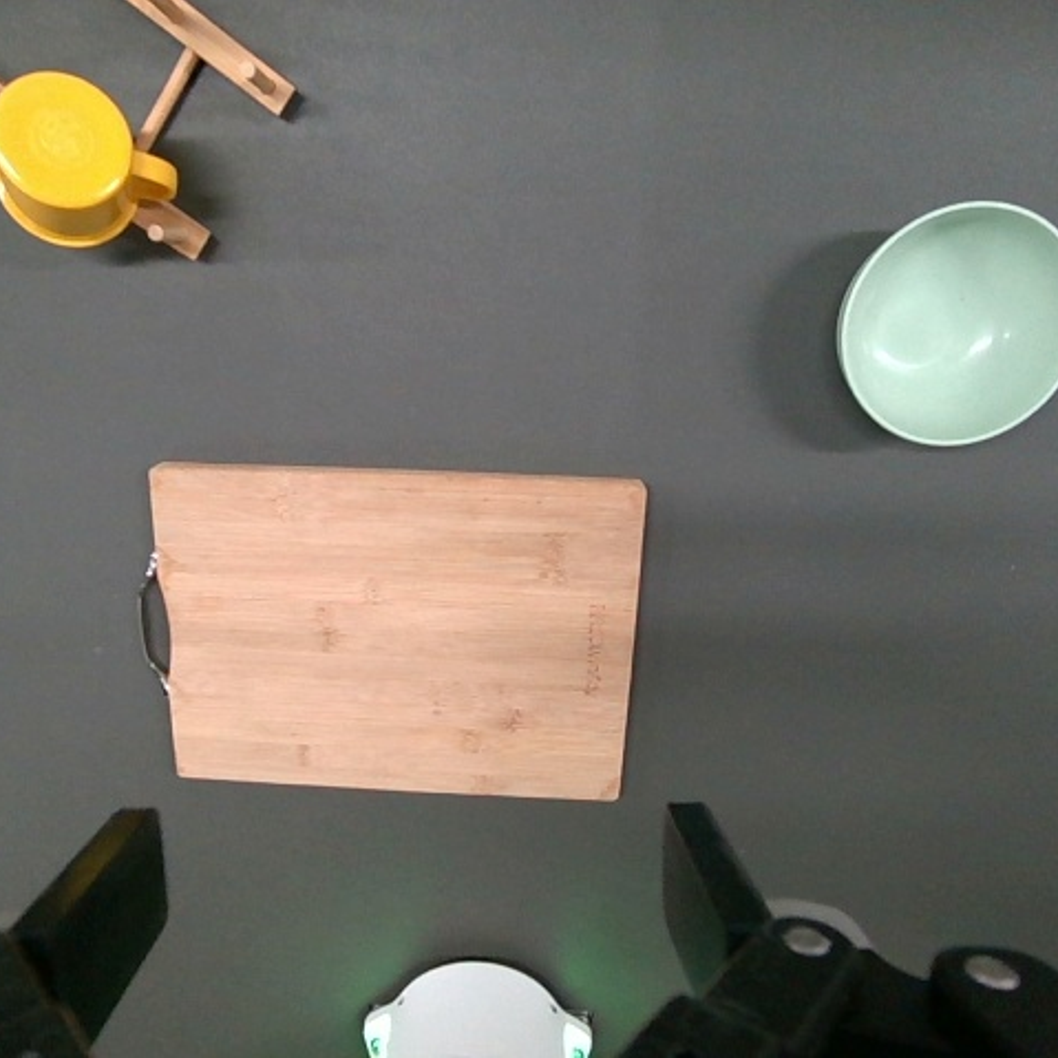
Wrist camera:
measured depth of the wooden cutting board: 59.5 cm
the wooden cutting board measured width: 32.5 cm
